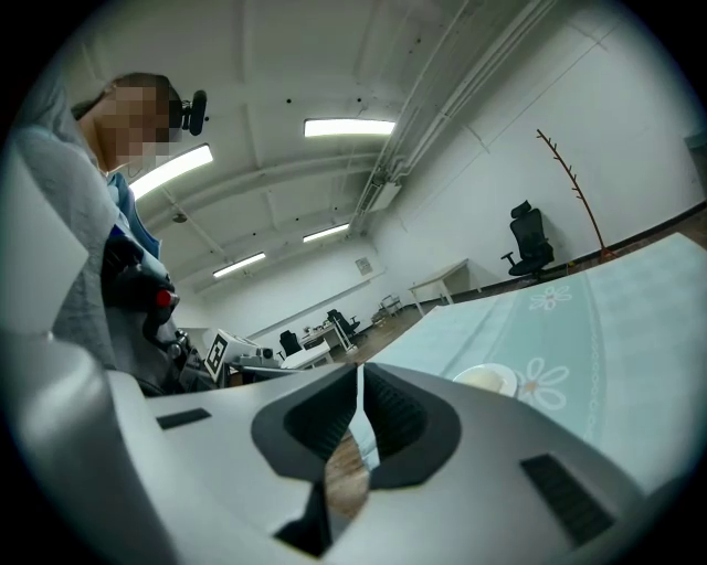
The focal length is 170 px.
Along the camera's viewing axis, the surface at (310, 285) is 4234 millimeters out.
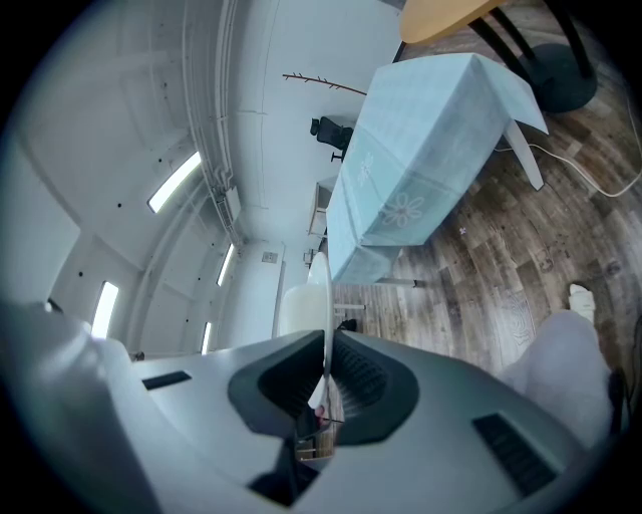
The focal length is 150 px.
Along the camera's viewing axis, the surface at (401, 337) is 1264 millimeters out.
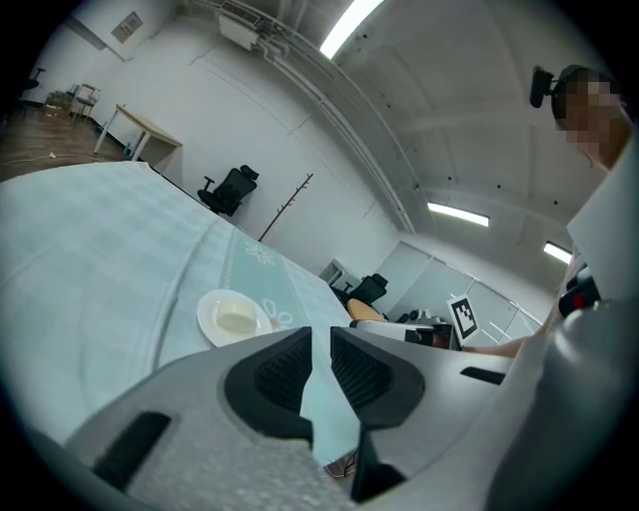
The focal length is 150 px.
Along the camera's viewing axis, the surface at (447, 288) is 2421 millimeters out.
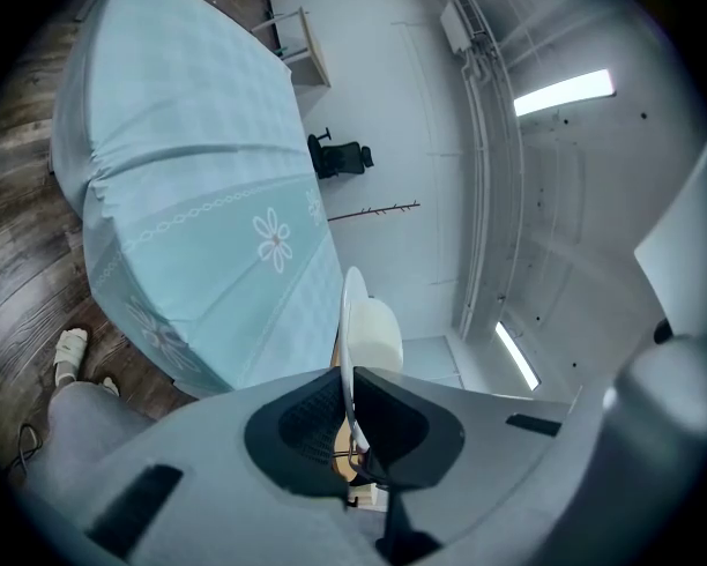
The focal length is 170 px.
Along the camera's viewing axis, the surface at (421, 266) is 3150 millimeters out.
